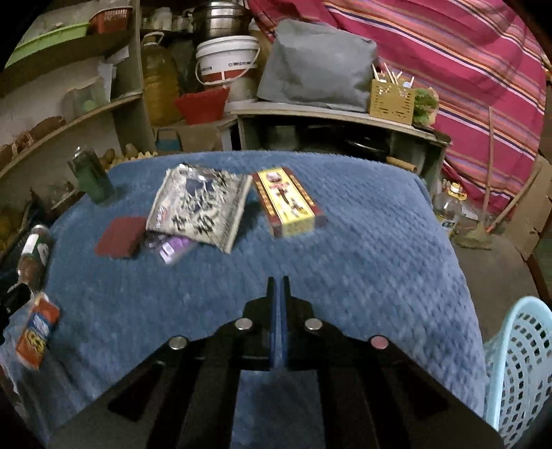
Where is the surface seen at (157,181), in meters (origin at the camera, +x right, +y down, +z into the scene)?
(-0.226, -0.085, 0.351)

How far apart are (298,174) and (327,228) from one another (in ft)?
0.42

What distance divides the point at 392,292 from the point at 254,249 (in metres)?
0.14

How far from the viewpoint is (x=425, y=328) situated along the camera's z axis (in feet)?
0.43

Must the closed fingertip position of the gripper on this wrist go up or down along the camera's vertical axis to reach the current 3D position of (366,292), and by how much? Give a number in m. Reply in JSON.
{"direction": "down", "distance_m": 0.021}

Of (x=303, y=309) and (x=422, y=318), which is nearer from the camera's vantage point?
(x=303, y=309)

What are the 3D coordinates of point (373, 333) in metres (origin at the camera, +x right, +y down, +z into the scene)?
(0.077, 0.084, 0.140)

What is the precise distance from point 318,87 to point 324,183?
0.55 metres

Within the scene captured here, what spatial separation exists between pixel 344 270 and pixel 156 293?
18.5 centimetres

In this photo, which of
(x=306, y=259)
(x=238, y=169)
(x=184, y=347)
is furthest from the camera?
(x=238, y=169)

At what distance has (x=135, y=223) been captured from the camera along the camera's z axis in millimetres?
231

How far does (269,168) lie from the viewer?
1.149ft

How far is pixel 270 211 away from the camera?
240 millimetres

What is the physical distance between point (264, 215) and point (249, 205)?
2.8cm

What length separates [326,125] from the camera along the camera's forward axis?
0.76 m

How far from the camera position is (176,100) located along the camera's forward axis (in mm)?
659

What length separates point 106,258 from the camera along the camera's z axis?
0.21 m

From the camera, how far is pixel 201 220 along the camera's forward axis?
0.721ft

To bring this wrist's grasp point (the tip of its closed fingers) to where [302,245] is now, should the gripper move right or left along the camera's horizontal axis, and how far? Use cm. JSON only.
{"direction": "right", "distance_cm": 2.5}

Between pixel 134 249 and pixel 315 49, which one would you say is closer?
pixel 134 249

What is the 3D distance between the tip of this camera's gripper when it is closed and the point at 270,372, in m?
0.07

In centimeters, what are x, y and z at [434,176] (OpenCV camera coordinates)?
(56.0, -17.8, 58.7)

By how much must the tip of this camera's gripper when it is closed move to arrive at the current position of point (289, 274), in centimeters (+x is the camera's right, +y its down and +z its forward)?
(1.0, 0.8, 6.6)

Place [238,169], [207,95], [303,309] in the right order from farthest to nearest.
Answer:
1. [207,95]
2. [238,169]
3. [303,309]

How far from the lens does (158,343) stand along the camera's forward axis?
0.14 metres

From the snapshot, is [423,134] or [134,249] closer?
[134,249]

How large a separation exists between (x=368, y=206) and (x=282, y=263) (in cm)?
14.5
